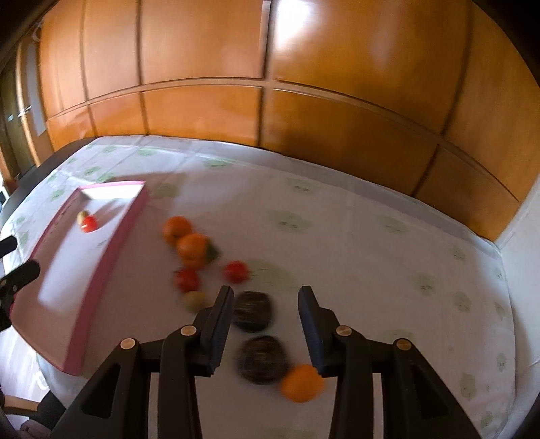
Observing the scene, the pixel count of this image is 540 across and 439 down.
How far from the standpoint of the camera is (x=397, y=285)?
24.3cm

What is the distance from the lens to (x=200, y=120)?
444 mm

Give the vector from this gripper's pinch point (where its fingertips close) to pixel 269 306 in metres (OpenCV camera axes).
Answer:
(0.003, 0.032, 0.063)

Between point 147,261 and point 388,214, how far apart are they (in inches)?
15.76

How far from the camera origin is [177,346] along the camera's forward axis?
63mm

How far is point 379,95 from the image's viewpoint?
281mm

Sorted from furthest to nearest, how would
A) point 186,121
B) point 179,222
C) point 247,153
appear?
point 186,121 → point 247,153 → point 179,222

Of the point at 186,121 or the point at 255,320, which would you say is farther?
the point at 186,121

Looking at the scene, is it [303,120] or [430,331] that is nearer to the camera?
[430,331]

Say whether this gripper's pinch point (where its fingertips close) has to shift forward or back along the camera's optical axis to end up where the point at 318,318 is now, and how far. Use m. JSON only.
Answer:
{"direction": "back", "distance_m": 0.046}

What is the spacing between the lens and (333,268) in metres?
0.255

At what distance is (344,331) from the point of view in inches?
2.88

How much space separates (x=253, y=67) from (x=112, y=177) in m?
0.375

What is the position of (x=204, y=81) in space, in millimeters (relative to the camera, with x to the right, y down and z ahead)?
(-141, -356, 366)

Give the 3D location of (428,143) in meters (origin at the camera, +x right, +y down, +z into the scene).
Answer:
(0.335, -0.191, 0.298)

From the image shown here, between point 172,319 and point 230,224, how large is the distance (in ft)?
0.490

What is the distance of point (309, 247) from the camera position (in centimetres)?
27.4

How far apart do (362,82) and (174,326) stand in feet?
1.560

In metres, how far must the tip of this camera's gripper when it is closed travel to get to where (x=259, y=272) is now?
0.114

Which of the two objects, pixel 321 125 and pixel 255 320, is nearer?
pixel 255 320

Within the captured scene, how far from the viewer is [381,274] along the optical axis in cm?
25.4

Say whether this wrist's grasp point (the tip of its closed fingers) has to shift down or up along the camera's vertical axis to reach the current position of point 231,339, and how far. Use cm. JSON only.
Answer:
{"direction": "down", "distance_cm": 6.7}

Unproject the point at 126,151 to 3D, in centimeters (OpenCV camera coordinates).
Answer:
(-36.8, -22.1, 42.4)

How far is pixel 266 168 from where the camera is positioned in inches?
15.23

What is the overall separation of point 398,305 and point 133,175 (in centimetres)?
51.5

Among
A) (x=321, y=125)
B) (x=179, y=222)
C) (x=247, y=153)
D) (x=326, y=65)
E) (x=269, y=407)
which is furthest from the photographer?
(x=247, y=153)

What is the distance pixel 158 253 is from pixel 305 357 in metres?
0.212
